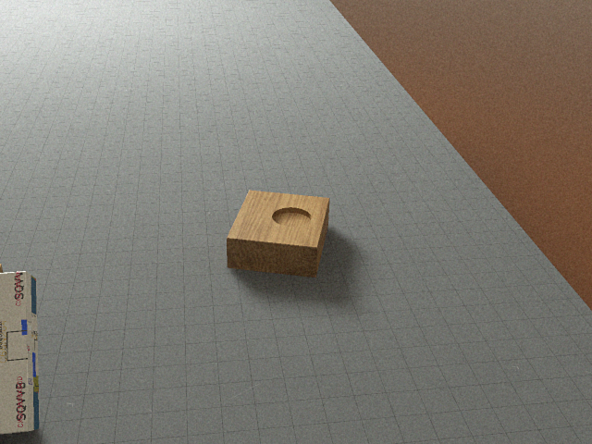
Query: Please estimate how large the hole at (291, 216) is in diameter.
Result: 1.3in.
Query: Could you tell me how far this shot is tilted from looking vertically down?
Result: 60°.
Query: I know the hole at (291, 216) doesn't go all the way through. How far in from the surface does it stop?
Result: 0.2in.
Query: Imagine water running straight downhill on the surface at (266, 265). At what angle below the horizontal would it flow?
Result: 90°.
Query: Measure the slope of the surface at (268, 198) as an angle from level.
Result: 0°.
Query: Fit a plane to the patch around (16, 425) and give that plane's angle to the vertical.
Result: 43°.
